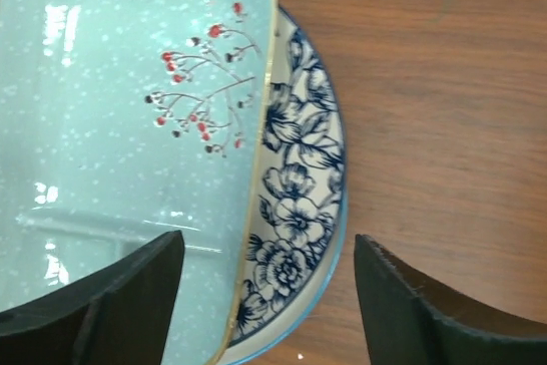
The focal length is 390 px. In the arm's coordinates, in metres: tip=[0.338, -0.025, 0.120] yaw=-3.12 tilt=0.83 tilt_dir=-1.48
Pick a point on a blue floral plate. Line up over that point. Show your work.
Blue floral plate: pixel (299, 221)
Where the gripper would land: (281, 223)
Gap right in the picture ≈ 0.010 m
Gap up in the picture ≈ 0.001 m
Picture right, in the arm's axes = (cos(yaw), sin(yaw)) = (cos(-3.12), sin(-3.12)) = (-1.000, -0.022)
Picture up, in the arm's axes = (-sin(yaw), cos(yaw)) = (0.022, -1.000)
Move = gap right × picture right + gap up × picture up = 0.010 × (-1.000, -0.022) + 0.001 × (0.022, -1.000) = (-0.010, -0.001) m
Goal = tip + move = (0.338, -0.025) + (-0.010, -0.001) = (0.328, -0.026) m
Length of the move = √((-0.010)² + (-0.001)²) = 0.010 m
Lined up before moving (within 0.02 m)? 0.010 < 0.02, so yes
